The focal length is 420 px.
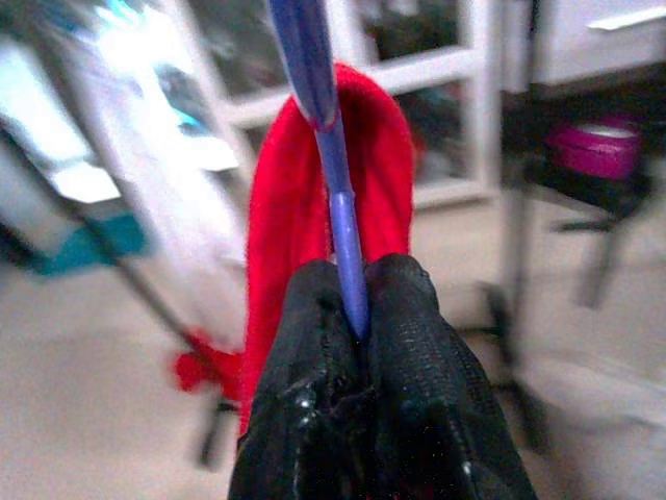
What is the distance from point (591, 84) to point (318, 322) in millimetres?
1093

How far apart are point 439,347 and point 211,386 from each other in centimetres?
92.3

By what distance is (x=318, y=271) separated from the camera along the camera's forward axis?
0.278ft

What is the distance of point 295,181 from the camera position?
0.369 feet

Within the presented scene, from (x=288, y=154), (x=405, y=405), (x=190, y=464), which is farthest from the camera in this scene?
(x=190, y=464)

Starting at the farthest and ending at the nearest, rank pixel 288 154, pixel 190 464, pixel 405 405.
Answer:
pixel 190 464, pixel 288 154, pixel 405 405

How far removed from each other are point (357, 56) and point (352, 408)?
949 millimetres

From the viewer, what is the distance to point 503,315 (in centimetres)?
86.8

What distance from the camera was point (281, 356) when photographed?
0.210 feet

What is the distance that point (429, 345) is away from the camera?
6.3 cm

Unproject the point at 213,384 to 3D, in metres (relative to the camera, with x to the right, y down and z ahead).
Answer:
(-0.263, 0.296, 0.894)

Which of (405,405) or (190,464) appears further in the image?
(190,464)

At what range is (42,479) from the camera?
2.794 feet

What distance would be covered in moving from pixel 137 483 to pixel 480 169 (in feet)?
3.375

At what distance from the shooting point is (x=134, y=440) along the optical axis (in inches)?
33.90

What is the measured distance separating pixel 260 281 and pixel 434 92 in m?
0.951

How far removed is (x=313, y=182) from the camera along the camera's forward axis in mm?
114

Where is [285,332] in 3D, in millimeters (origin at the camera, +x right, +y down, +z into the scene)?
(-8, 14, 69)

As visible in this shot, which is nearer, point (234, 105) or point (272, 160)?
point (272, 160)

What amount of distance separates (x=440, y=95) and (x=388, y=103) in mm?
939

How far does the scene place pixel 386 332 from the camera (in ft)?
0.223

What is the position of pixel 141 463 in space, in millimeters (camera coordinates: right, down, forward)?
(-391, 431, 830)

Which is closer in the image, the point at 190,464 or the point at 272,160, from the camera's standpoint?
the point at 272,160
